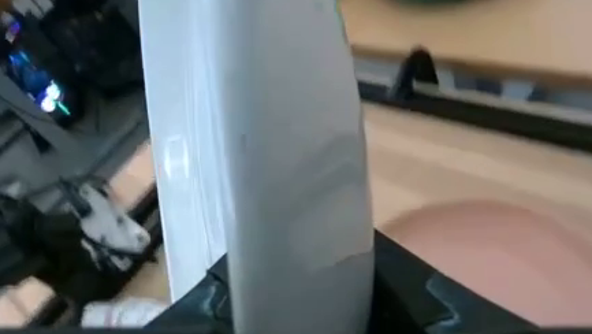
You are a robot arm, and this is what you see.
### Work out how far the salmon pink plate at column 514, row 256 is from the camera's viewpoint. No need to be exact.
Approximately 36 cm.

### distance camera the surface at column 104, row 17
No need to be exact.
Approximately 223 cm.

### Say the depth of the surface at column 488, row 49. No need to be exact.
Approximately 52 cm.

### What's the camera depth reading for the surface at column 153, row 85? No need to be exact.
Approximately 19 cm.

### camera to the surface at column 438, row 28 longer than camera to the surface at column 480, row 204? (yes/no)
Yes.

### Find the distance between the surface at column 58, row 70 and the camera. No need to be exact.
Approximately 249 cm.

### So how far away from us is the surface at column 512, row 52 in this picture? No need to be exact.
Approximately 50 cm.

